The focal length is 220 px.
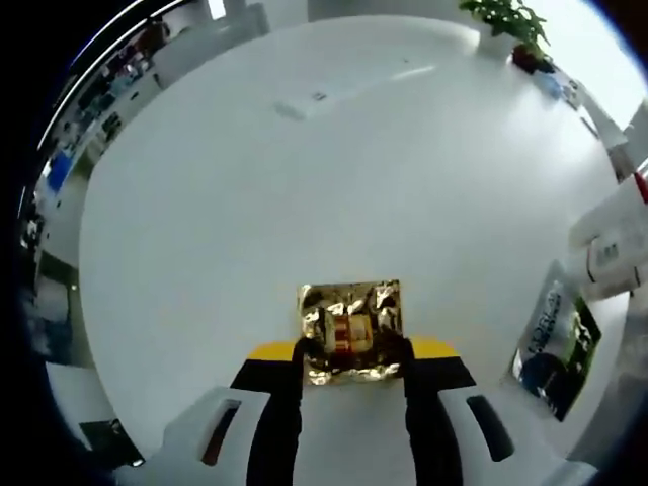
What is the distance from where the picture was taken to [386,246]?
0.14 meters

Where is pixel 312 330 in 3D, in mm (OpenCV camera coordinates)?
(-19, 48, 119)

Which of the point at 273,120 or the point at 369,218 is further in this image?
the point at 273,120

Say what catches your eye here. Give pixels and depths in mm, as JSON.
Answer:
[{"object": "gold foil sachet", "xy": [351, 328], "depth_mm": 119}]

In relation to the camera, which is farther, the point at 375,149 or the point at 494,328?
the point at 375,149

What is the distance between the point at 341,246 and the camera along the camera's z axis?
5.62 inches

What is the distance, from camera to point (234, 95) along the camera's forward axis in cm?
22.4

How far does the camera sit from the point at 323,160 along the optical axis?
0.17 meters

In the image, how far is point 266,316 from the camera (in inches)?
5.04

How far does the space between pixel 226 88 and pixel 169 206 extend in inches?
9.20

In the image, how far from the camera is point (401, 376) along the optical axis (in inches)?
4.20

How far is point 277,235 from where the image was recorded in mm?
146

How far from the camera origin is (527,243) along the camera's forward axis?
0.459 feet

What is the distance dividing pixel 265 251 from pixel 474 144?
225 millimetres

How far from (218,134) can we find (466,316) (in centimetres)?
30.0

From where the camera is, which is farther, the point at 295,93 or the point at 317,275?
the point at 295,93

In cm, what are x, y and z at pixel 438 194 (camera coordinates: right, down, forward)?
(7.4, -4.3, 15.5)

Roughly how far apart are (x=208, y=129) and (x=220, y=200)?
0.440 feet
